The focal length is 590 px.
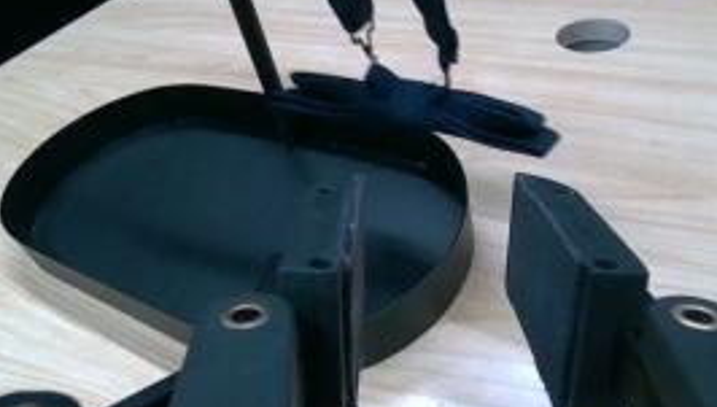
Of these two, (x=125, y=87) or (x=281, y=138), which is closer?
(x=281, y=138)

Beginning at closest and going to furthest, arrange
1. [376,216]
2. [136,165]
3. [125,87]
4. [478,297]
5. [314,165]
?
[478,297] < [376,216] < [314,165] < [136,165] < [125,87]

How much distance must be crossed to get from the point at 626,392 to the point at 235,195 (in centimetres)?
30.1

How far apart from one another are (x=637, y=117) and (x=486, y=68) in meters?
0.110

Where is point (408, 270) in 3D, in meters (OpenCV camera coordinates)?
(0.024, 0.032, 0.279)

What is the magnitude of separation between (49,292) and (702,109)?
37.8 centimetres

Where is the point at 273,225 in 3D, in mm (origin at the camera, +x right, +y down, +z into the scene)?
(-46, 12, 325)

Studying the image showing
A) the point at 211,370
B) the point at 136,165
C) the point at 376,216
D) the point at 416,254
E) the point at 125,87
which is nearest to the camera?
the point at 211,370

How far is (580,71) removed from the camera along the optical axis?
1.221 feet

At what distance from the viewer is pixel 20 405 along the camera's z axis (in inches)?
2.35

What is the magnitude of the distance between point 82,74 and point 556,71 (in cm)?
41.8

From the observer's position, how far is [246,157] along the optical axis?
0.378 m

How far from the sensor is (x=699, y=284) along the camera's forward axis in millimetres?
239

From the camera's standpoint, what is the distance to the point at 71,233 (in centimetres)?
36.3

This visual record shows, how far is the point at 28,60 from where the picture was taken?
600 mm

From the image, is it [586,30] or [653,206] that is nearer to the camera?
[653,206]

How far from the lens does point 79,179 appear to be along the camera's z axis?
40.5 cm

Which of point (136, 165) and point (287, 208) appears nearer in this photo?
point (287, 208)

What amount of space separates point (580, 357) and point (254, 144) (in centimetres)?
33.0

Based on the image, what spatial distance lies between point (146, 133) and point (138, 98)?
0.026 meters

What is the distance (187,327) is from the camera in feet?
0.822

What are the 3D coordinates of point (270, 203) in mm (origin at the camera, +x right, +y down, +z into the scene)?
(-50, 0, 339)

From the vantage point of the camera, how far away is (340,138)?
0.358 m
